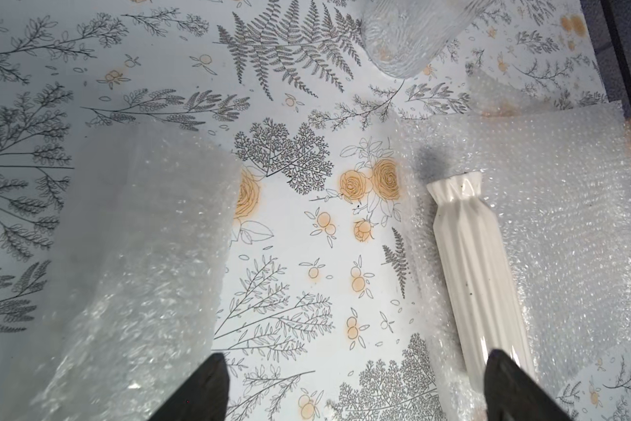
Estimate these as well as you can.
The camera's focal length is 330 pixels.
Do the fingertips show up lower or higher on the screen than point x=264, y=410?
The fingertips are higher in the 2D image.
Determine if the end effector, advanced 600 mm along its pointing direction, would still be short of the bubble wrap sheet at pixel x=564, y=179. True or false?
false
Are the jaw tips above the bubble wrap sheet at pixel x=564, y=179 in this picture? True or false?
False.
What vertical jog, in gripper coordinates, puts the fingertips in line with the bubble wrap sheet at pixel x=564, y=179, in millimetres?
It's 107 mm down in the gripper's frame.
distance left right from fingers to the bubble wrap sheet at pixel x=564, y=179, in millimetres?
Probably 278 mm to the right.
